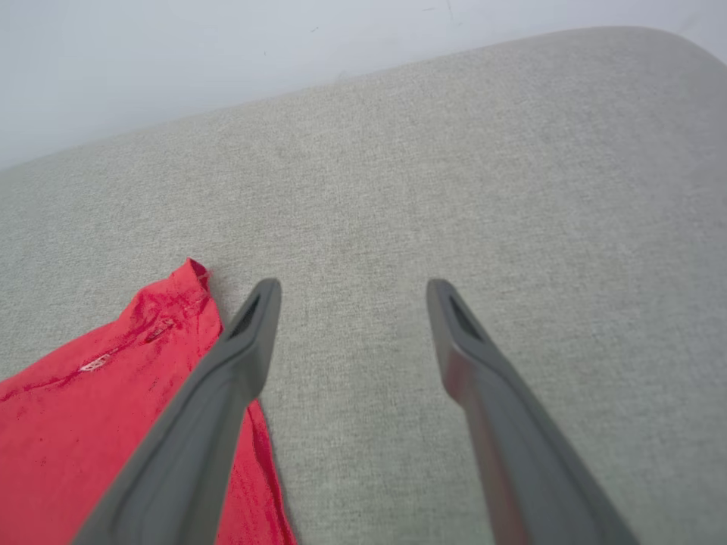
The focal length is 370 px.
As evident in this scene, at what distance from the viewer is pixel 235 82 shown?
1.600ft

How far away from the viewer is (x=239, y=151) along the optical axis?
297 millimetres

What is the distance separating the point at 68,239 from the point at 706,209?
0.42 meters

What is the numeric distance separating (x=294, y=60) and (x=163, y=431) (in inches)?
20.24

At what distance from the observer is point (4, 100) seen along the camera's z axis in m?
0.47

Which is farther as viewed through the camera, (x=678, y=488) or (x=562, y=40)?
(x=562, y=40)

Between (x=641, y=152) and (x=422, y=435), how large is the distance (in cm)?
21.5

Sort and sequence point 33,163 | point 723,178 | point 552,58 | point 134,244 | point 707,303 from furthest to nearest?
1. point 33,163
2. point 552,58
3. point 134,244
4. point 723,178
5. point 707,303

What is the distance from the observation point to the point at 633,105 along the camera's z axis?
0.25 meters

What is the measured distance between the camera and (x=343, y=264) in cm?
21.5

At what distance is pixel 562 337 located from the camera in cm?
17.7

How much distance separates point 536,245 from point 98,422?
25.5 cm

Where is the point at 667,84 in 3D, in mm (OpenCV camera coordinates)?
(219, -135, 262)

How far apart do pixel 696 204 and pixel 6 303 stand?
0.45m

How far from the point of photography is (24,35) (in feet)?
1.34

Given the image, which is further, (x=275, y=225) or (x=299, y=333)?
(x=275, y=225)

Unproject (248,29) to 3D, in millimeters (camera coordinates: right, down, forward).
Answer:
(-141, -298, 435)

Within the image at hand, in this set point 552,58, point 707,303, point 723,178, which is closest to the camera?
point 707,303

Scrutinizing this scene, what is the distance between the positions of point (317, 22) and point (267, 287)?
45.8cm

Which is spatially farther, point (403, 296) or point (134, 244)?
point (134, 244)

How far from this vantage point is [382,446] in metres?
0.17

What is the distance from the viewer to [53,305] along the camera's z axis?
0.784ft

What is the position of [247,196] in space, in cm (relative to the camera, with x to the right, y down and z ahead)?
(-8.4, -5.5, 26.0)
